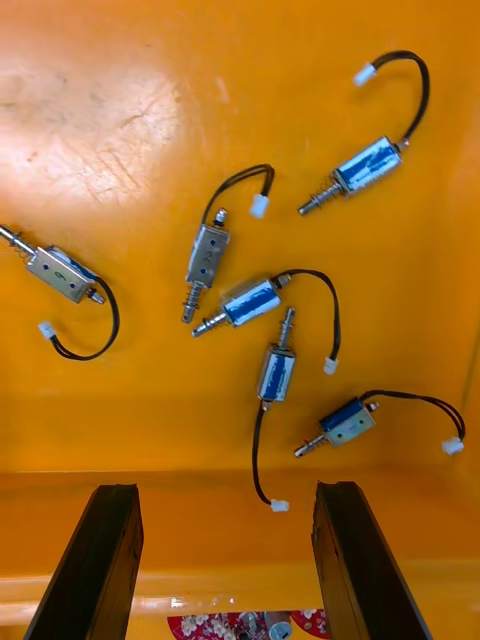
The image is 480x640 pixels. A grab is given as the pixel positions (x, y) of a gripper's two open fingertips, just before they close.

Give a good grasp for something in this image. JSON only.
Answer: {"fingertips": [[319, 392], [355, 447]]}

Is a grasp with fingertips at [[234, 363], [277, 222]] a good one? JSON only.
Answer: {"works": false, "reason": "blocked"}

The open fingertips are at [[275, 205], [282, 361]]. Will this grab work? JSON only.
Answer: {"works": false, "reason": "blocked"}

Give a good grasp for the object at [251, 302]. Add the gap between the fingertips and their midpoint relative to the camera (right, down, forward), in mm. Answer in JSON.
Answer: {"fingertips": [[206, 280], [349, 301]], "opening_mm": 80, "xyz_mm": [26, -10, 212]}

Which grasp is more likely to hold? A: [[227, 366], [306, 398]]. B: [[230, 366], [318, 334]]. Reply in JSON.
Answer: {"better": "A", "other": "blocked"}

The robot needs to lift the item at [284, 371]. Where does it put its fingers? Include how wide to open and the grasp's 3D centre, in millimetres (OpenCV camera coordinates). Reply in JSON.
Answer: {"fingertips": [[229, 373], [312, 387]], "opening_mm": 50, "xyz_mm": [24, 41, 230]}

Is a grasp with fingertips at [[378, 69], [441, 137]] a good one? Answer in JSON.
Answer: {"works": false, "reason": "misses"}

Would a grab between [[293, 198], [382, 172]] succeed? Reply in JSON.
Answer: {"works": false, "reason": "finger_hits_object"}

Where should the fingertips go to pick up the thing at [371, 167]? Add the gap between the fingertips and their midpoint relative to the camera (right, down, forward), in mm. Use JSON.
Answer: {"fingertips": [[322, 147], [357, 212]], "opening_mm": 38, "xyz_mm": [56, -66, 200]}

